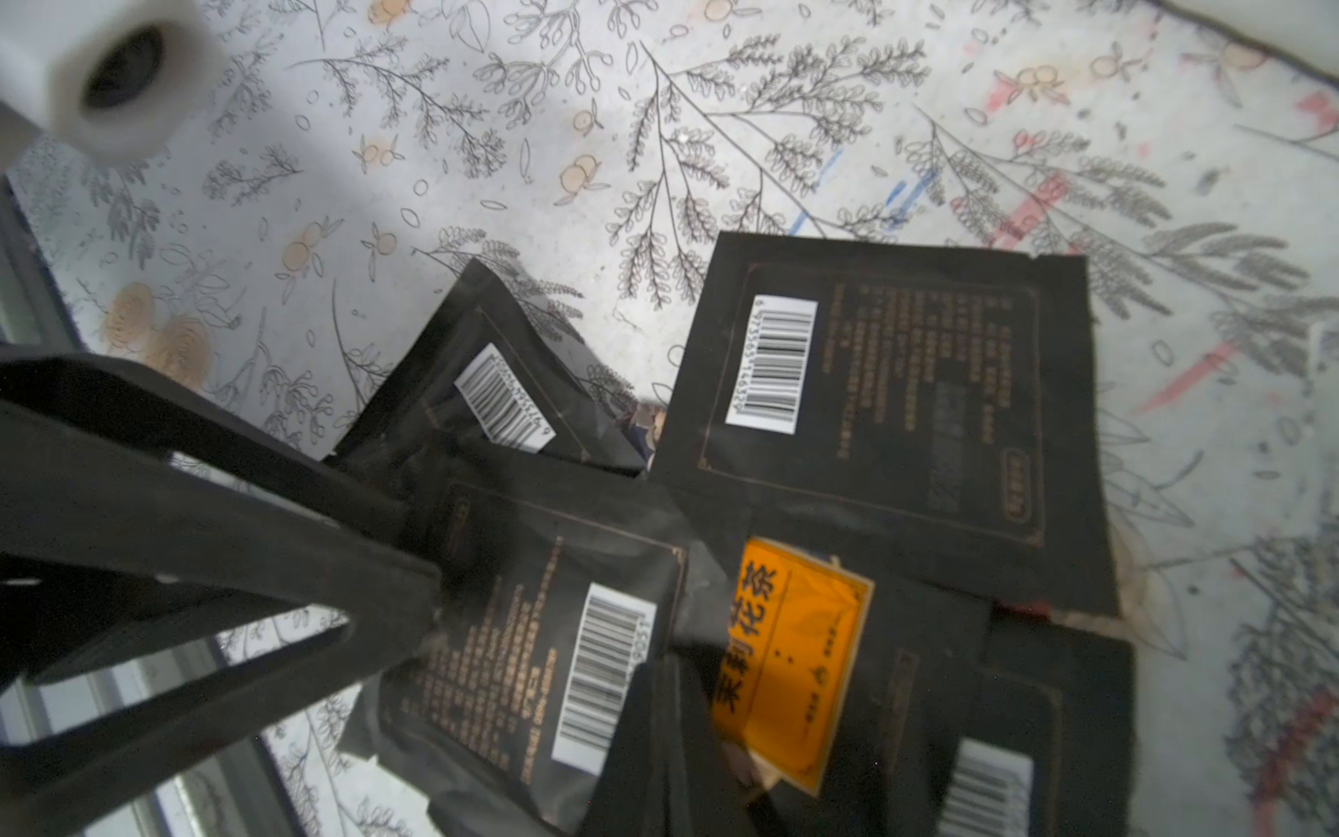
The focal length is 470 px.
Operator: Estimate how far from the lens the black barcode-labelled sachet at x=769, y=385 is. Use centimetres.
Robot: 11.3 cm
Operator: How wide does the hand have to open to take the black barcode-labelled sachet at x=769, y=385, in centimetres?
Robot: 1.6 cm
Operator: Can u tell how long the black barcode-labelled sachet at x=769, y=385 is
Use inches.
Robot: 1.4 in
